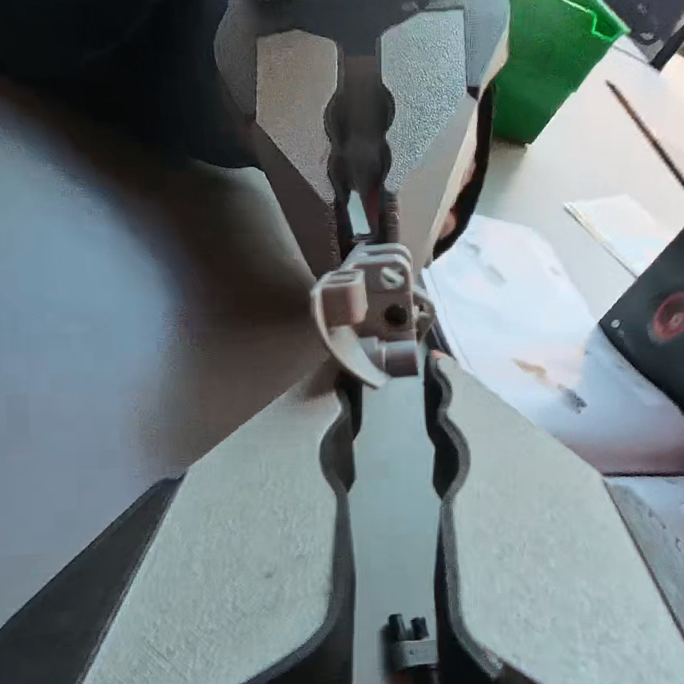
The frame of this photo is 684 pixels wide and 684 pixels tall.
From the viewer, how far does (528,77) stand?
48.3 cm

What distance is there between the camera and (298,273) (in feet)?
1.01

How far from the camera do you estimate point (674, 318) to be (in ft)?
1.08

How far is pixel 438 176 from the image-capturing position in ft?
0.56

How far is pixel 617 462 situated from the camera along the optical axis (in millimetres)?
284

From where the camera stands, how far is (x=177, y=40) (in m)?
0.29

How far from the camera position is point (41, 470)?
19.7 centimetres

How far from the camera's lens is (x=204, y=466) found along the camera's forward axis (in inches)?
3.89

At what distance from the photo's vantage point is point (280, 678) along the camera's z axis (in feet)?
0.21
